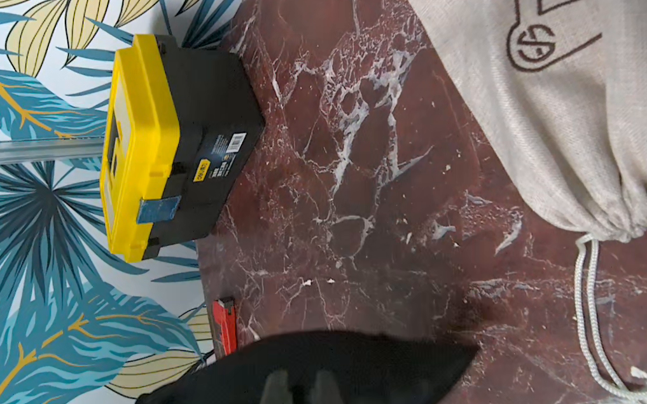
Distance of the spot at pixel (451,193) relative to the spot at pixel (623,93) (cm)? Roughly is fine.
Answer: 18 cm
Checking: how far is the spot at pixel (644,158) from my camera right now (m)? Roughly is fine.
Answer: Somewhere near 0.19 m.
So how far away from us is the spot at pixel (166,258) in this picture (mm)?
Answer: I'd estimate 944 mm.
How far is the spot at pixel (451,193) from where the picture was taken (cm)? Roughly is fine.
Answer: Estimated at 36 cm.
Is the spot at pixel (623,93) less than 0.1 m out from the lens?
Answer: no
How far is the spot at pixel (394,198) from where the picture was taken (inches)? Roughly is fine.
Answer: The spot at pixel (394,198) sits about 16 in away.
